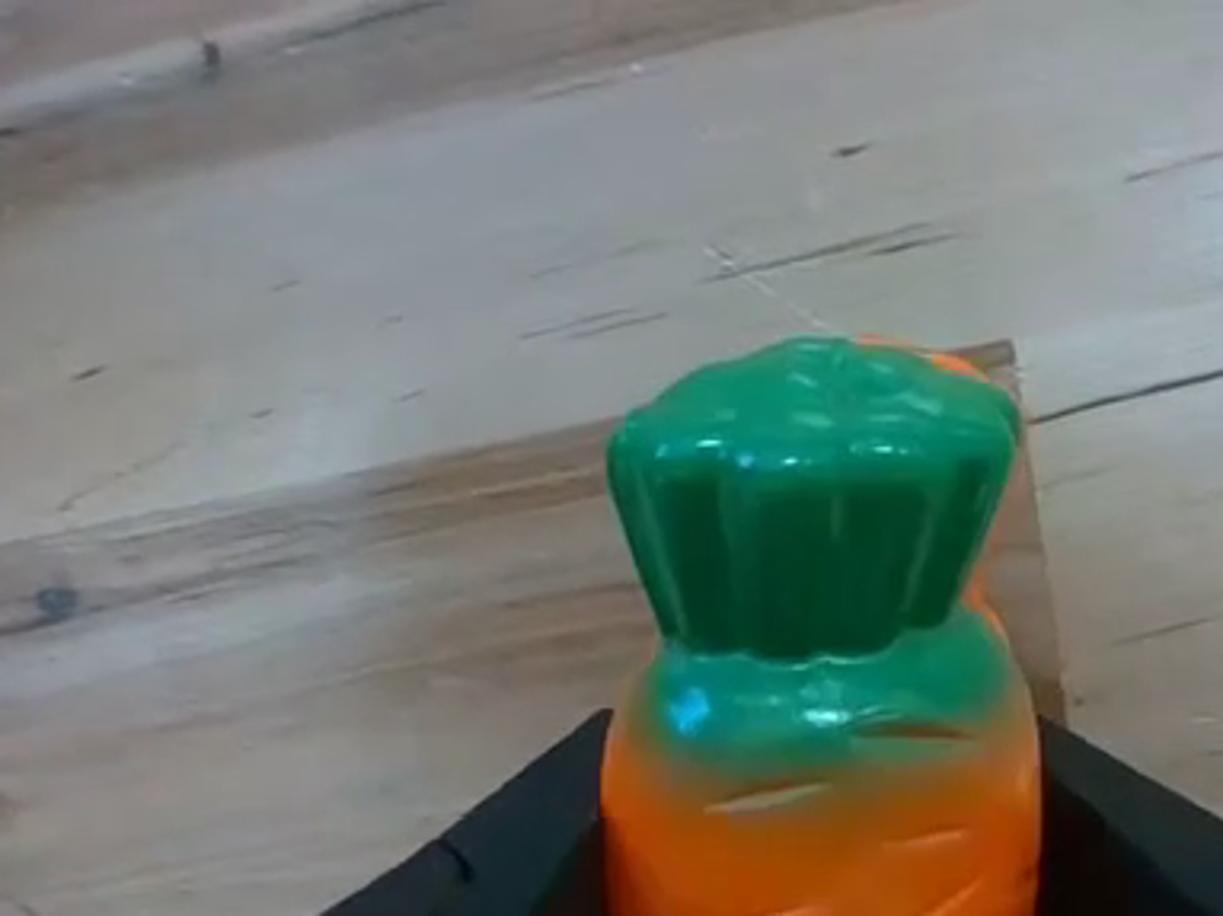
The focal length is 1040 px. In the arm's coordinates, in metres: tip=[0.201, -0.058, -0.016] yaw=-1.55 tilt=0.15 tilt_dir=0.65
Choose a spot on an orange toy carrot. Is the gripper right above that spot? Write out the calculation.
Orange toy carrot: at (822, 911)
Going straight down, the gripper lands at: (831, 764)
Gap right in the image ≈ -0.001 m
Gap up in the image ≈ 0.003 m
Image right, in the arm's axes = (cos(yaw), sin(yaw)) = (cos(-1.55), sin(-1.55)) = (0.021, -1.000)
Image up, in the arm's axes = (-sin(yaw), cos(yaw)) = (1.000, 0.021)
Move = gap right × image right + gap up × image up = -0.001 × (0.021, -1.000) + 0.003 × (1.000, 0.021) = (0.003, 0.001) m
Target = tip + move = (0.201, -0.058) + (0.003, 0.001) = (0.204, -0.057) m
Distance to move = √(0.003² + 0.001²) = 0.003 m
Lined up (within 0.02 m)? 0.003 < 0.02, so yes
